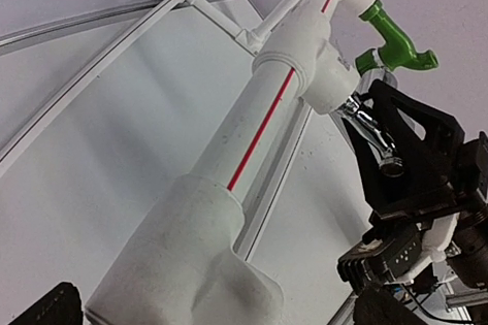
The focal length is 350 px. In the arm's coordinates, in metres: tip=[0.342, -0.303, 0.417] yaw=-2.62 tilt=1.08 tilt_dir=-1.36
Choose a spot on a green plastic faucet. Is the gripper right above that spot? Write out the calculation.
Green plastic faucet: pixel (399, 53)
Where the gripper would land: (200, 304)
Error right in the image: about 0.211 m
Error up in the image: about 0.219 m
Image right, in the arm's axes = (cos(yaw), sin(yaw)) = (cos(-2.62), sin(-2.62)) = (-0.867, -0.498)
Image up, in the arm's axes = (-sin(yaw), cos(yaw)) = (0.498, -0.867)
Move = error right * image right + error up * image up = 0.211 * (-0.867, -0.498) + 0.219 * (0.498, -0.867) = (-0.074, -0.295) m
Goal = tip + move = (0.342, -0.303) + (-0.074, -0.295) = (0.268, -0.598) m
Length of the move = sqrt((-0.074)^2 + (-0.295)^2) = 0.304 m
Lined up (within 0.02 m)? 0.304 >= 0.02, so no
